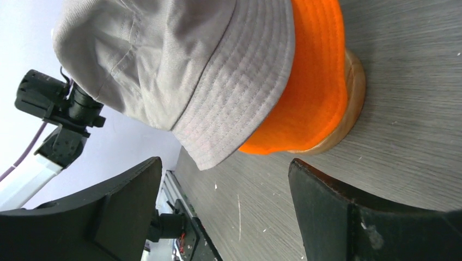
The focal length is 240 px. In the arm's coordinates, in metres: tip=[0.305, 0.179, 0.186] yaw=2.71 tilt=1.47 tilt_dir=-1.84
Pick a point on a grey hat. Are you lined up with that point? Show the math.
Grey hat: at (180, 71)
Where the gripper would land if lowered straight down: (377, 196)
Gap right in the picture ≈ 0.003 m
Gap up in the picture ≈ 0.056 m
Picture right, in the arm's axes = (cos(yaw), sin(yaw)) = (cos(2.71), sin(2.71)) = (-0.908, 0.418)
Picture up, in the arm's axes = (-sin(yaw), cos(yaw)) = (-0.418, -0.908)
Move = gap right * picture right + gap up * picture up = 0.003 * (-0.908, 0.418) + 0.056 * (-0.418, -0.908) = (-0.026, -0.050) m
New position = tip + move = (0.305, 0.179) + (-0.026, -0.050) = (0.279, 0.129) m
Distance to move = sqrt((-0.026)^2 + (-0.050)^2) = 0.056 m
Lined up (within 0.02 m)? 0.056 >= 0.02, so no
